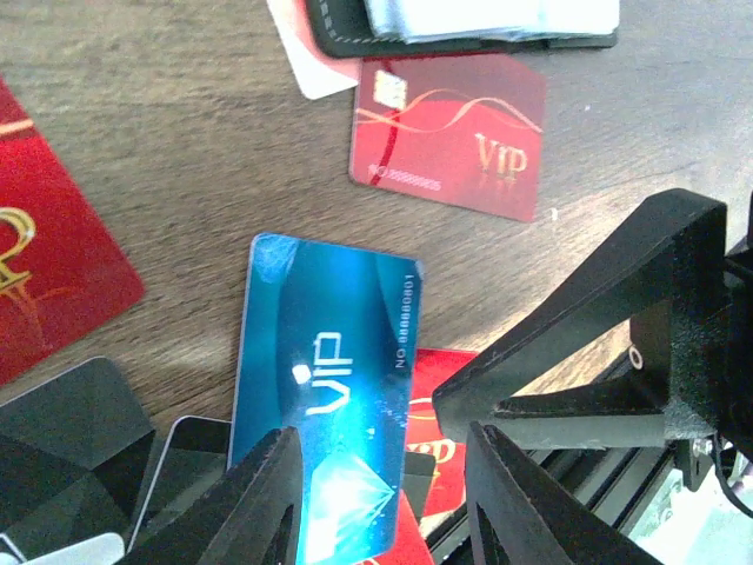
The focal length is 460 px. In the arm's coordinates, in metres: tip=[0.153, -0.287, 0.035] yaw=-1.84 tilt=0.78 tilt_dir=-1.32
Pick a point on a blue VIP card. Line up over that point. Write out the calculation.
Blue VIP card: at (331, 317)
Spot straight below the gripper: (315, 420)
Gap right in the picture ≈ 0.005 m
Gap up in the picture ≈ 0.025 m
Picture right, in the arm's axes = (cos(yaw), sin(yaw)) = (cos(-1.84), sin(-1.84)) = (-0.266, -0.964)
Picture up, in the arm's axes = (-sin(yaw), cos(yaw)) = (0.964, -0.266)
Move = gap right × picture right + gap up × picture up = 0.005 × (-0.266, -0.964) + 0.025 × (0.964, -0.266) = (0.023, -0.011) m
New position = tip + move = (0.153, -0.287) + (0.023, -0.011) = (0.176, -0.298) m
Distance to move = √(0.023² + (-0.011)²) = 0.025 m
Already lined up (within 0.02 m)? 0.025 ≥ 0.02, so no
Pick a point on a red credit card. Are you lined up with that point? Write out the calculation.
Red credit card: at (438, 365)
Spot straight below the gripper: (315, 420)
Gap right in the picture ≈ 0.047 m
Gap up in the picture ≈ 0.006 m
Picture right, in the arm's axes = (cos(yaw), sin(yaw)) = (cos(-1.84), sin(-1.84)) = (-0.266, -0.964)
Picture up, in the arm's axes = (-sin(yaw), cos(yaw)) = (0.964, -0.266)
Move = gap right × picture right + gap up × picture up = 0.047 × (-0.266, -0.964) + 0.006 × (0.964, -0.266) = (-0.007, -0.047) m
New position = tip + move = (0.153, -0.287) + (-0.007, -0.047) = (0.146, -0.334) m
Distance to move = √((-0.007)² + (-0.047)²) = 0.048 m
Lined up (within 0.02 m)? 0.048 ≥ 0.02, so no
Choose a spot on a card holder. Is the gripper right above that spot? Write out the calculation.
Card holder: at (344, 35)
Spot straight below the gripper: (315, 420)
Gap right in the picture ≈ 0.008 m
Gap up in the picture ≈ 0.094 m
Picture right, in the arm's axes = (cos(yaw), sin(yaw)) = (cos(-1.84), sin(-1.84)) = (-0.266, -0.964)
Picture up, in the arm's axes = (-sin(yaw), cos(yaw)) = (0.964, -0.266)
Move = gap right × picture right + gap up × picture up = 0.008 × (-0.266, -0.964) + 0.094 × (0.964, -0.266) = (0.088, -0.033) m
New position = tip + move = (0.153, -0.287) + (0.088, -0.033) = (0.241, -0.320) m
Distance to move = √(0.088² + (-0.033)²) = 0.094 m
Lined up (within 0.02 m)? 0.094 ≥ 0.02, so no
